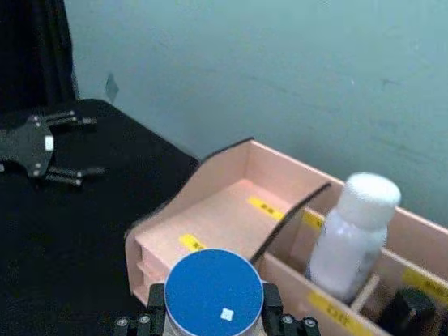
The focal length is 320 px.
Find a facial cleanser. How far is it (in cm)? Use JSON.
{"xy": [350, 235], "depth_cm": 22.4}
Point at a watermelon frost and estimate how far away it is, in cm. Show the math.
Position in the image: (212, 295)
Edges: (165, 300), (263, 300)
Size in the image = 263 - 165 = 98 px
True size ~ 4.5 cm
Distance from the camera = focal length * true size / size in the image = 320 * 4.5 / 98 = 14.7 cm
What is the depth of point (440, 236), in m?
0.270
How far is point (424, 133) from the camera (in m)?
0.319
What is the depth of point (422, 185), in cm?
33.7
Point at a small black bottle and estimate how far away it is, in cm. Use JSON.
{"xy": [403, 311], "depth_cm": 22.7}
